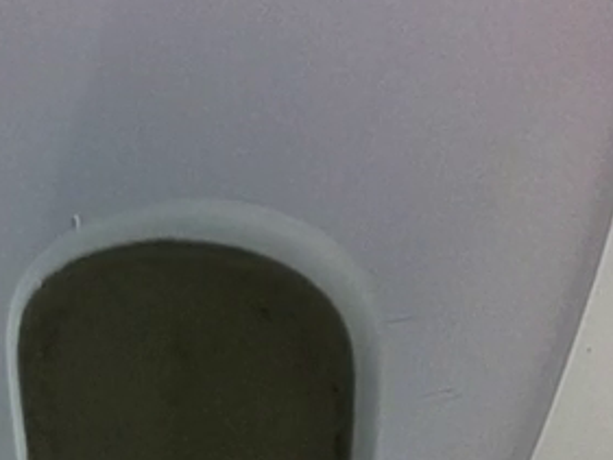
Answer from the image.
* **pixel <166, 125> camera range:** 633 millimeters
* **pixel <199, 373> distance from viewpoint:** 54 millimeters
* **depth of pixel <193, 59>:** 635 millimeters
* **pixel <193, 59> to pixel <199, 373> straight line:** 608 millimeters
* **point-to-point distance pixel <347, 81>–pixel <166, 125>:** 161 millimeters
